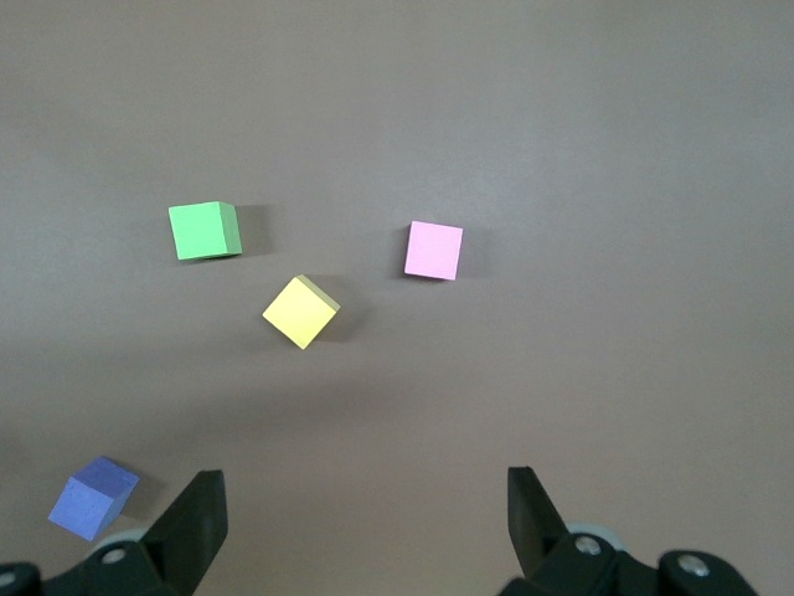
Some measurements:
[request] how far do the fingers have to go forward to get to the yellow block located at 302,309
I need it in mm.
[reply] Approx. 395 millimeters
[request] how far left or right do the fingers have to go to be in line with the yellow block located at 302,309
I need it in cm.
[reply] Left 9.9 centimeters
